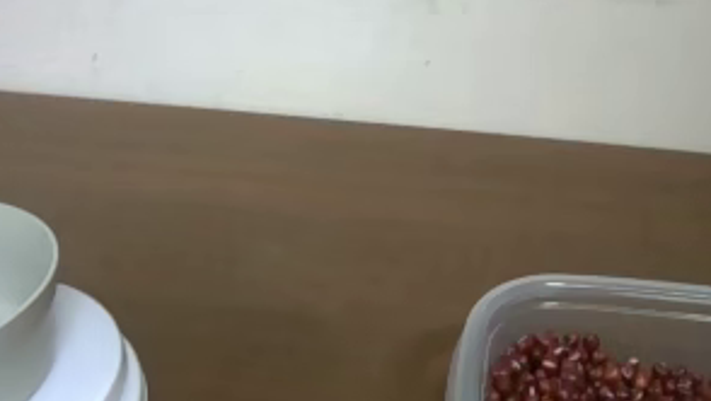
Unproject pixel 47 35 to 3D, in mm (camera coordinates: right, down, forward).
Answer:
(-234, -127, 670)

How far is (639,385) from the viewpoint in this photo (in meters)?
0.288

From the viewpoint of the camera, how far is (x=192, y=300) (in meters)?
0.433

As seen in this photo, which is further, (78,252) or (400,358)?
(78,252)

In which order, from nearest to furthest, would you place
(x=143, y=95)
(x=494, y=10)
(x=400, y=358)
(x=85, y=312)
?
(x=85, y=312) < (x=400, y=358) < (x=494, y=10) < (x=143, y=95)

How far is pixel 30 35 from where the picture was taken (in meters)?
0.673

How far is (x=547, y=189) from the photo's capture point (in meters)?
0.542

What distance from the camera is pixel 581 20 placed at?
572 mm

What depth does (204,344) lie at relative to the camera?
1.313 feet

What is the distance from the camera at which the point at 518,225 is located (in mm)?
498

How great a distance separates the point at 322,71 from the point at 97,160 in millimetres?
176

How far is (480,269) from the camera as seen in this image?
45.5cm

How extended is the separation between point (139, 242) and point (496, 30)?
0.968 feet

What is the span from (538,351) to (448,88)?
35.3 cm

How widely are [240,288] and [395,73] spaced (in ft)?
0.819

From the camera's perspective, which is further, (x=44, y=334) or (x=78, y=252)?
(x=78, y=252)

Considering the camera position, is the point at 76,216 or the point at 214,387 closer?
the point at 214,387

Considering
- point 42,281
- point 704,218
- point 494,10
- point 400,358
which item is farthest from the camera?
point 494,10

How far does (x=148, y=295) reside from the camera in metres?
0.438

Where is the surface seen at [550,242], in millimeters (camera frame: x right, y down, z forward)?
(122, 26, 479)

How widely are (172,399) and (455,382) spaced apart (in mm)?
157

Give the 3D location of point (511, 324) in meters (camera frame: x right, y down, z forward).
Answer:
(0.061, 0.048, 0.299)

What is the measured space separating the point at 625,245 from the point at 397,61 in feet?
0.779
